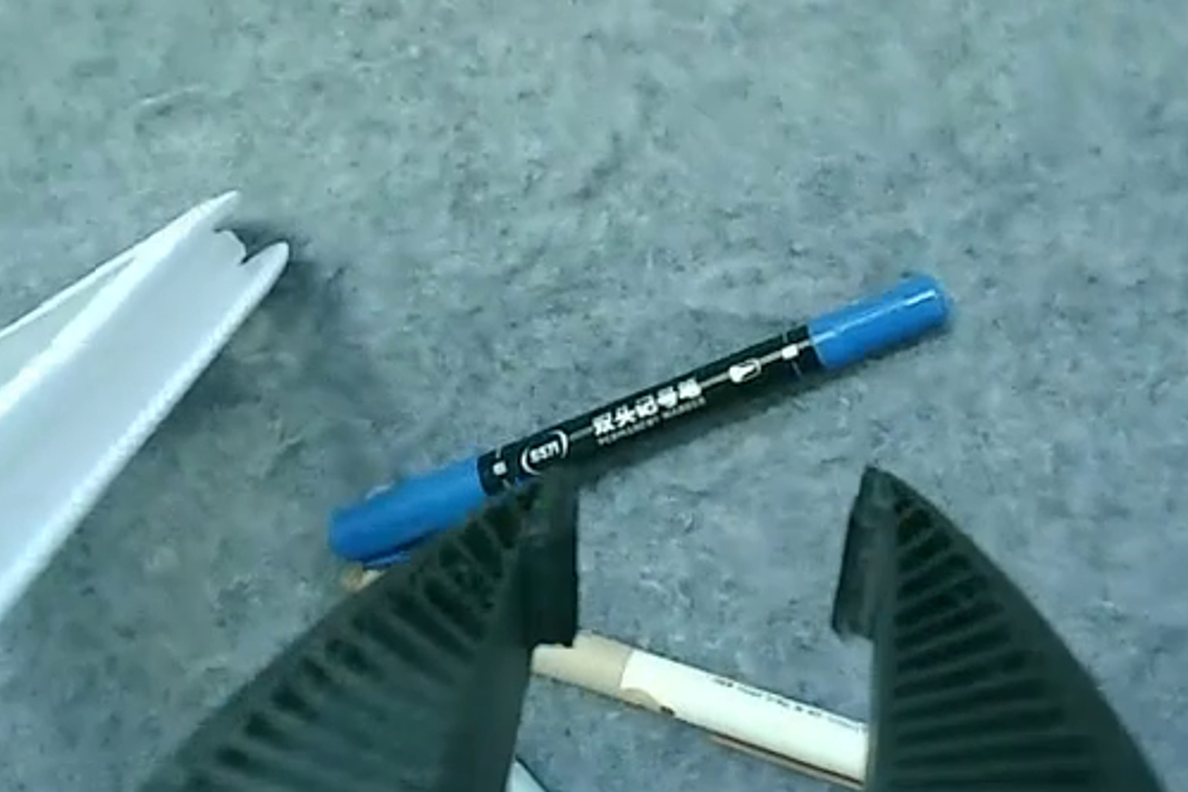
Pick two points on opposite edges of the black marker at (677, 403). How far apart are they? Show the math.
True span ≈ 14.1 cm
Endpoints: (332, 549), (943, 291)
Span in the image = √((943 − 332)² + (549 − 291)²) = 663 px
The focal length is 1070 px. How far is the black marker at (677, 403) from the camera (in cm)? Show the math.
Depth = focal length × true span / span in the image = 1070 × 14.1 / 663 = 22.8 cm
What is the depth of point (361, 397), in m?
0.24
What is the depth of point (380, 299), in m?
0.24
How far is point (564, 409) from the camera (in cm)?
22.9
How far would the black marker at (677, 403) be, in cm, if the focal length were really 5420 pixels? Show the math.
Depth = focal length × true span / span in the image = 5420 × 14.1 / 663 = 115.3 cm
